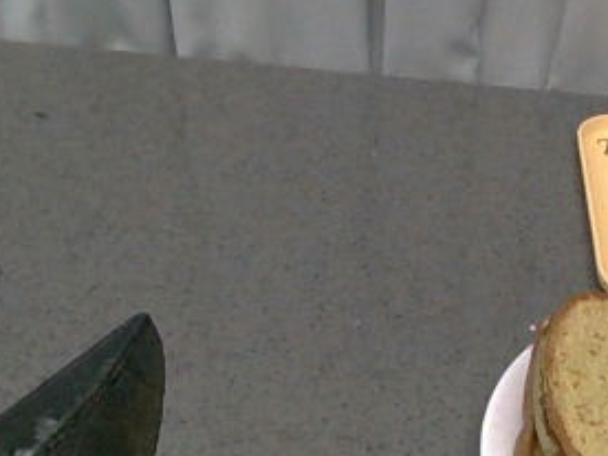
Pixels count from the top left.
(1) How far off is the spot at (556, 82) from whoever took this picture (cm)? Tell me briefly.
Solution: It's roughly 72.5 centimetres from the lens.
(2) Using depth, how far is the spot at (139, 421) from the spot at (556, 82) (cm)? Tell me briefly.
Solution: Straight line: 68.6 centimetres.
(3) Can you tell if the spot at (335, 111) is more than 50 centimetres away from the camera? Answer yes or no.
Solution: yes
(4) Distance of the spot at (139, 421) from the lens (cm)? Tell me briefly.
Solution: Roughly 9.6 centimetres from the viewpoint.
